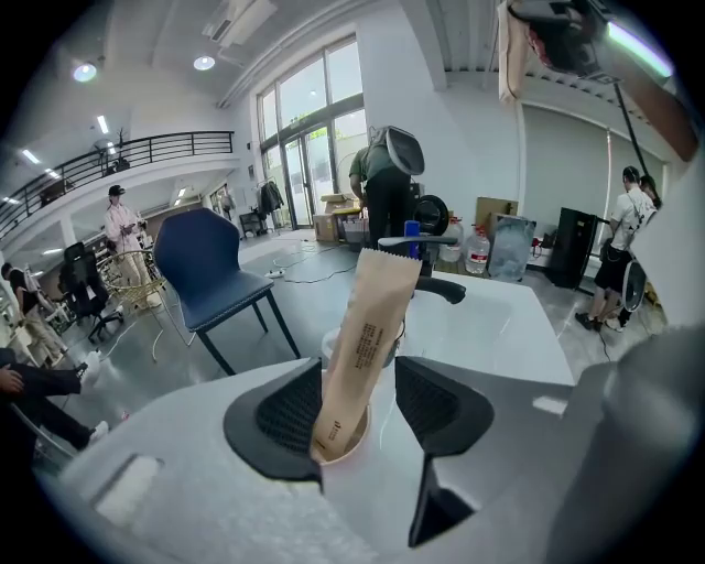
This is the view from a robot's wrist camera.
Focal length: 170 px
Query: What's the z-distance of the spot at pixel column 457, row 174 from the camera?
A) 1.0 m B) 0.5 m C) 0.3 m D) 2.0 m
Result: D)
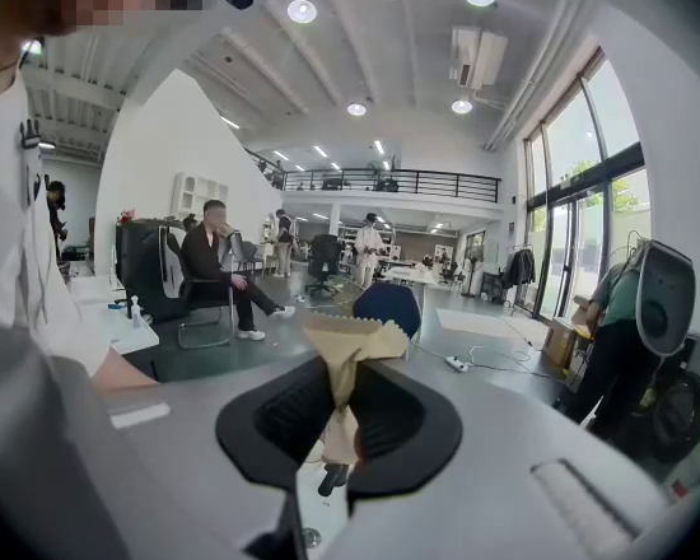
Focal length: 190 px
Query: What's the z-distance of the spot at pixel column 485, row 316 from the camera?
A) 3.4 m B) 6.9 m
Result: A)
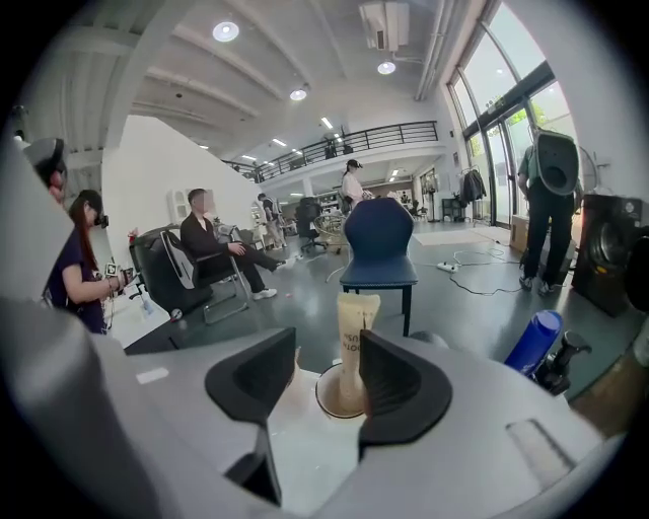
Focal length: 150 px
Query: What's the z-distance of the spot at pixel column 307, row 135 from the camera?
A) 3.3 m B) 5.8 m
Result: B)
